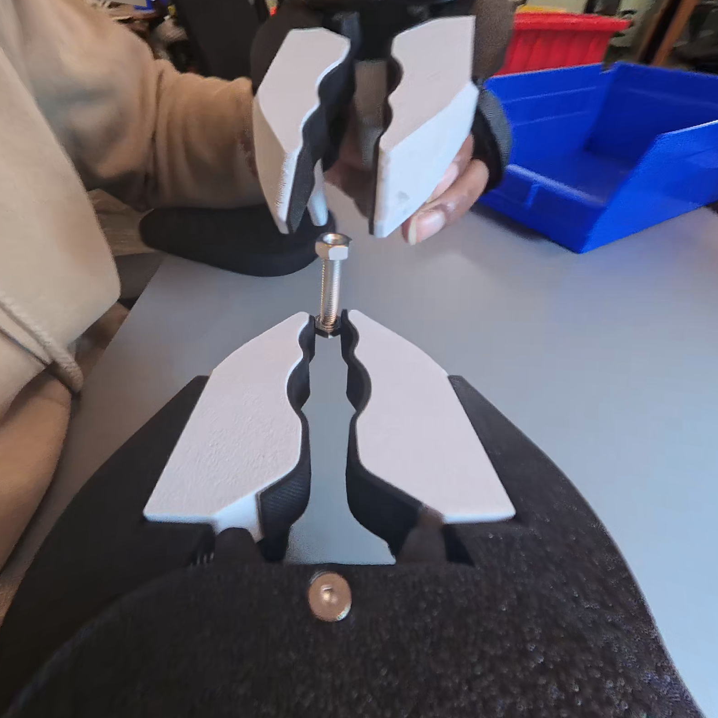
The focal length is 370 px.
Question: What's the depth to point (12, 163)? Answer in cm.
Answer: 16.9 centimetres

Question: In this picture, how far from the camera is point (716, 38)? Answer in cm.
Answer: 332.8 centimetres

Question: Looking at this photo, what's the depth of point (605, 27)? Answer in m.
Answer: 0.633 metres

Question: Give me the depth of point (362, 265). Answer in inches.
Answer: 12.6 inches

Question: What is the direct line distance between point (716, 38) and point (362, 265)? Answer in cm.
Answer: 511.5 centimetres

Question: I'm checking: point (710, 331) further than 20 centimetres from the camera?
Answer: Yes

